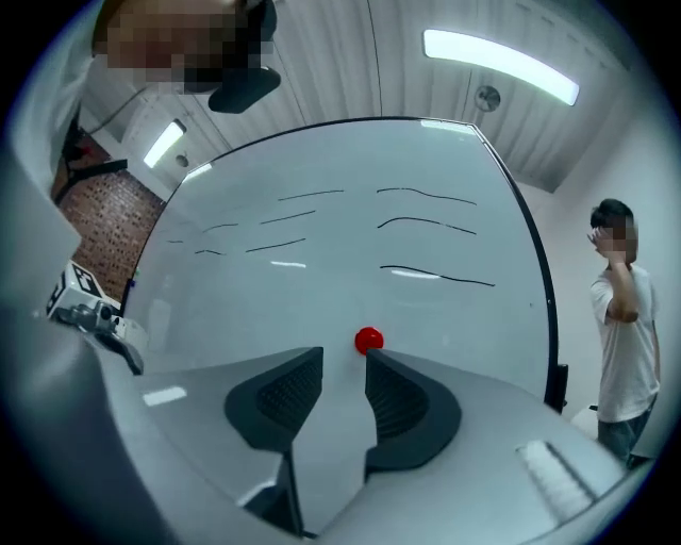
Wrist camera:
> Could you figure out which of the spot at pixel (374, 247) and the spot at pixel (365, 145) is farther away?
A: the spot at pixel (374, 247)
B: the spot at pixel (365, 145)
B
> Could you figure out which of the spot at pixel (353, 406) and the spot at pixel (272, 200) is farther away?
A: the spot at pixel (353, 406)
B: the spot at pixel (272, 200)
B
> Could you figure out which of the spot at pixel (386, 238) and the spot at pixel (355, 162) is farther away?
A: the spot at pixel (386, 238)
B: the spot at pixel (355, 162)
B
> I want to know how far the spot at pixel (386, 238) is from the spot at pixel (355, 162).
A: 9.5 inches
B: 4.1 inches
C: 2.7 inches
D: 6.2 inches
D
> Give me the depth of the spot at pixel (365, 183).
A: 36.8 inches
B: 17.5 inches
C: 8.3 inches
C
